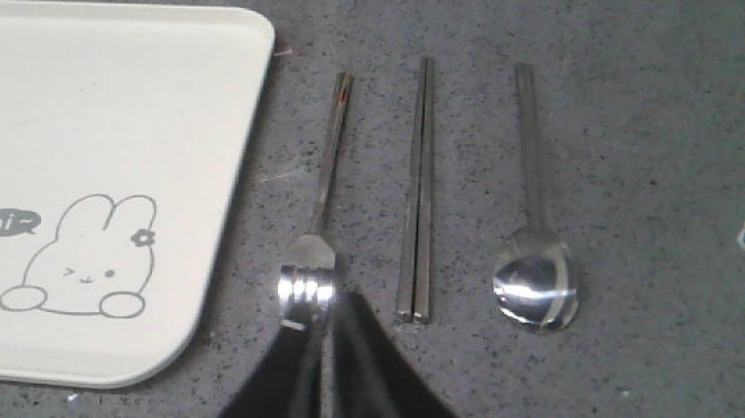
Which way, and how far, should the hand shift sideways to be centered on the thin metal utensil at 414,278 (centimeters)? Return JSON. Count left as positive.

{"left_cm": -4.0}

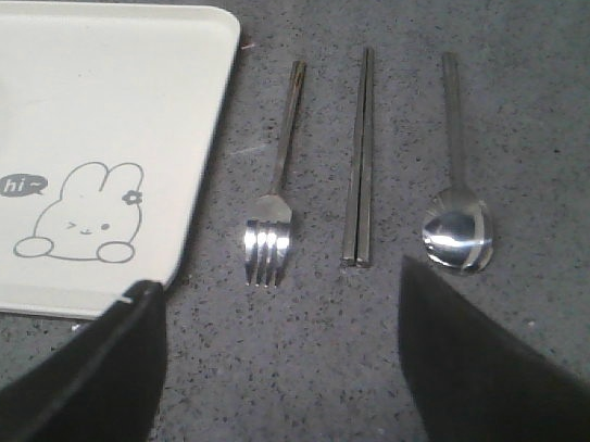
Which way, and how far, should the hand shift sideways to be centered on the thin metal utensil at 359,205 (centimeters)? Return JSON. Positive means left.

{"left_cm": -4.4}

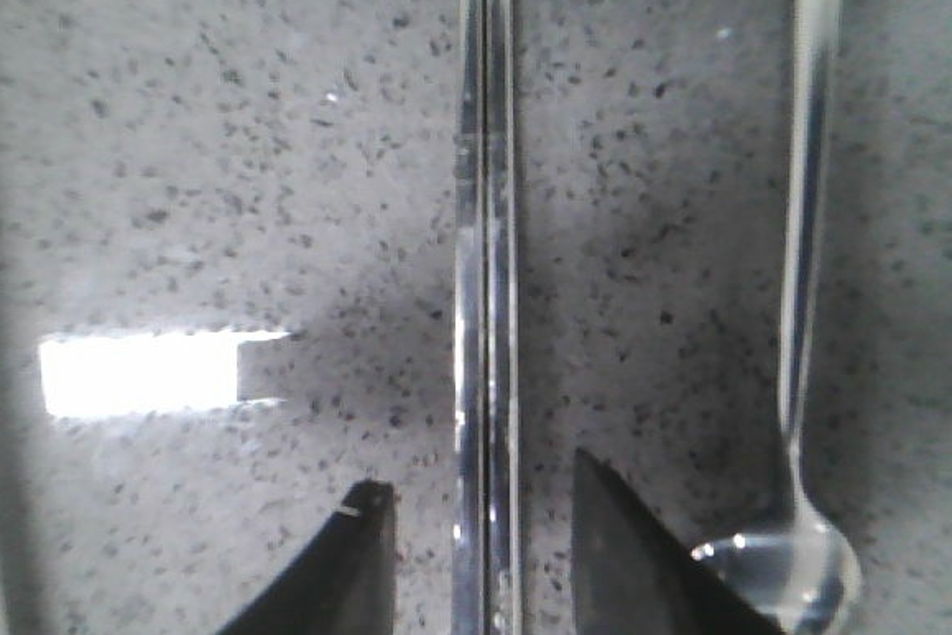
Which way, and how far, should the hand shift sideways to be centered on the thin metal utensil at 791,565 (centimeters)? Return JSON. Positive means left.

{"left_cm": -6.0}

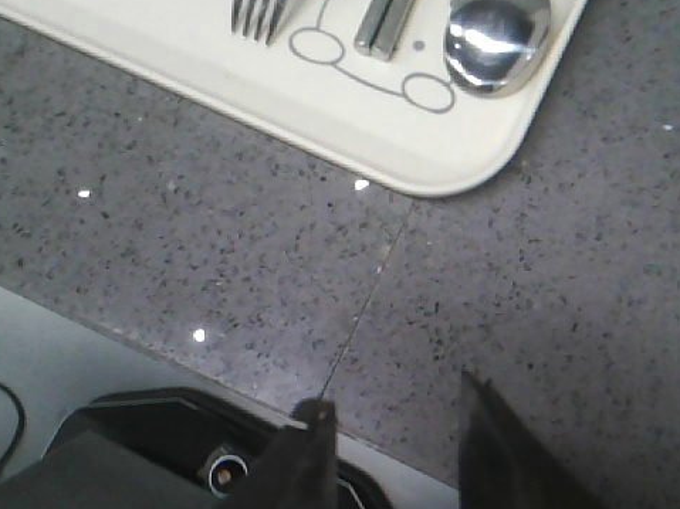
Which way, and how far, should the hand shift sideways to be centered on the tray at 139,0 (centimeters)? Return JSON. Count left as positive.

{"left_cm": 10.2}

